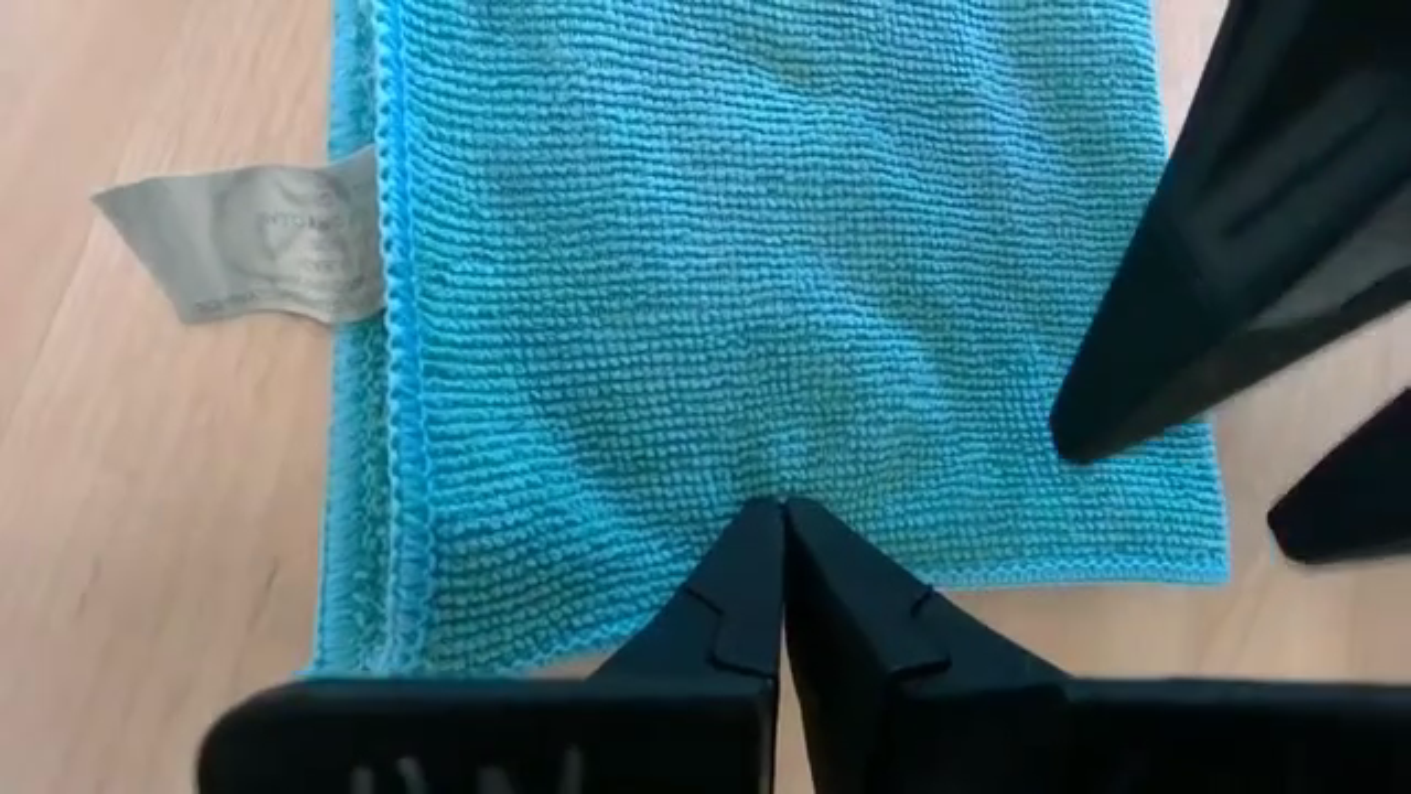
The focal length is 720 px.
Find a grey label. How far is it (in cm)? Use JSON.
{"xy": [243, 239], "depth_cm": 9.3}
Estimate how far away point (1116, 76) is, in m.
0.140
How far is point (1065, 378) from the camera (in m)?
0.119
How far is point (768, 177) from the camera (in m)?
0.118
